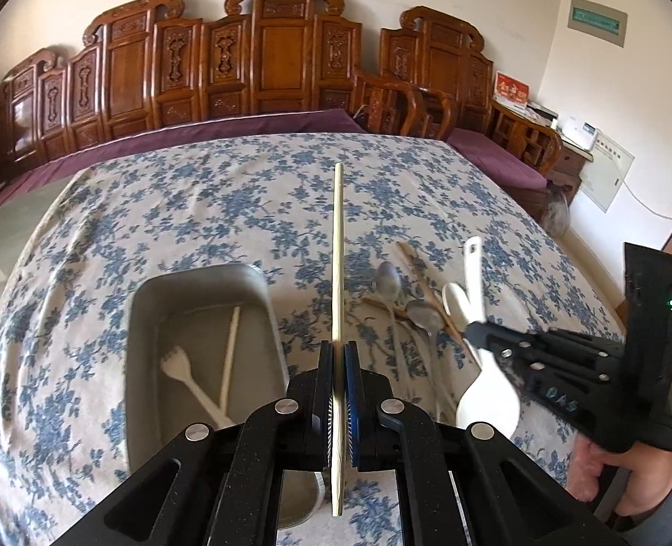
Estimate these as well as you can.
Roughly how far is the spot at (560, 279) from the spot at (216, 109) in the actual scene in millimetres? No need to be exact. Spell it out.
One thousand three hundred six millimetres.
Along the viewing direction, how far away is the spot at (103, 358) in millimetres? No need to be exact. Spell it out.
Two hundred eight millimetres.
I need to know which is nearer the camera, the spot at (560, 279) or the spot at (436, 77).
The spot at (560, 279).
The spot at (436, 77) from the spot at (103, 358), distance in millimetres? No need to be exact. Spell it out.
One thousand six hundred fifteen millimetres.
